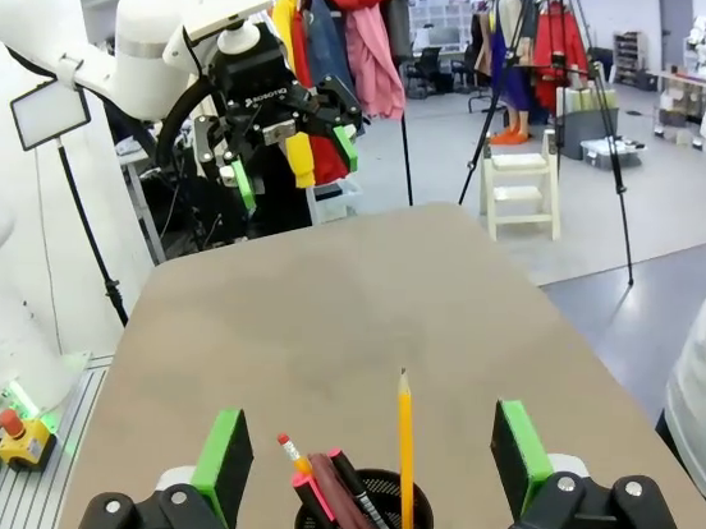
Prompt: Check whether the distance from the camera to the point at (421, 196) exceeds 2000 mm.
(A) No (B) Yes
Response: (B)

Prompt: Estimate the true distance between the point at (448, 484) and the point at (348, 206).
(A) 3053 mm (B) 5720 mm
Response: (A)

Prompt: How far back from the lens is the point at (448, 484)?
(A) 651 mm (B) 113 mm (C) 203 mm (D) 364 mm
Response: (D)

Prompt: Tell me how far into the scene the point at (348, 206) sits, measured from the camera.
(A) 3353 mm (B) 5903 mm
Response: (A)

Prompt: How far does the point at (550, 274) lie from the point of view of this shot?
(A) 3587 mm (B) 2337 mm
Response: (B)

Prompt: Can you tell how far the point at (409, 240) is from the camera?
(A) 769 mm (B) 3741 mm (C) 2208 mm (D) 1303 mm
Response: (A)

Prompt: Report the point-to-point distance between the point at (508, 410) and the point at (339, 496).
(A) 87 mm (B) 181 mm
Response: (B)

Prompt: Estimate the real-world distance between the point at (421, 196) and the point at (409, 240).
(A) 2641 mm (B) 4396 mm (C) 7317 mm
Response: (A)

